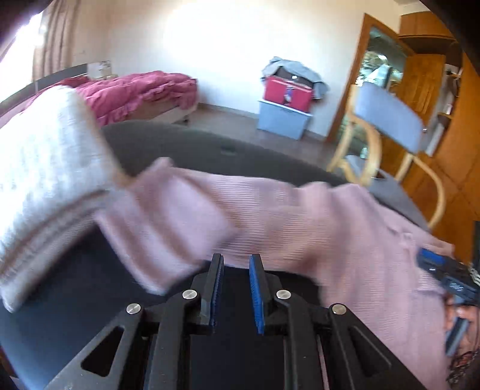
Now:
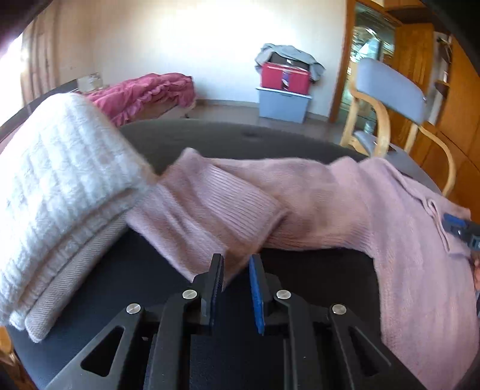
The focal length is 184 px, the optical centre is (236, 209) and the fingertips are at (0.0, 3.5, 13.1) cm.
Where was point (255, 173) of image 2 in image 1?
[218, 189]
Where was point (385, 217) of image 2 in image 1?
[347, 245]
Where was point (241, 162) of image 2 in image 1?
[209, 175]
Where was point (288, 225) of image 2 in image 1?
[238, 243]
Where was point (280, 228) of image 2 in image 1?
[229, 245]
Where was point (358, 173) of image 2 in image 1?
[329, 198]
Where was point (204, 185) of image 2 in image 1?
[168, 195]
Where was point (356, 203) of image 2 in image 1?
[317, 229]
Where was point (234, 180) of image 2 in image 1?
[196, 193]
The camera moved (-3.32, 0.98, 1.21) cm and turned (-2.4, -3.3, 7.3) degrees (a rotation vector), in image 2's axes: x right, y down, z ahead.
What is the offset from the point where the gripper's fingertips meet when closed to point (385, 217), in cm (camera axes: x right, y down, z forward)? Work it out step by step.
Match in image 1: (347, 245)
Lens distortion: too large to triangulate
Depth by eye ≈ 15.5 cm
Right of the camera ≈ 16.5 cm
Down from the camera ≈ 0.9 cm
From the fingertips = (right, down, depth) - fingertips = (16.5, 0.9, 15.5) - (0.0, 3.5, 13.1) = (16.5, -2.6, 2.4) cm
Would the fingertips close on that exact spot? no
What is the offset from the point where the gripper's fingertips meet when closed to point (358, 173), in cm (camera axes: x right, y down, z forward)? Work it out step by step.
Match in image 1: (329, 198)
Lens distortion: too large to triangulate
Depth by eye ≈ 19.6 cm
Right of the camera ≈ 15.7 cm
Down from the camera ≈ -4.6 cm
From the fingertips = (right, down, depth) - fingertips = (15.7, -4.6, 19.6) - (0.0, 3.5, 13.1) = (15.7, -8.1, 6.5) cm
Would the fingertips close on that exact spot? no
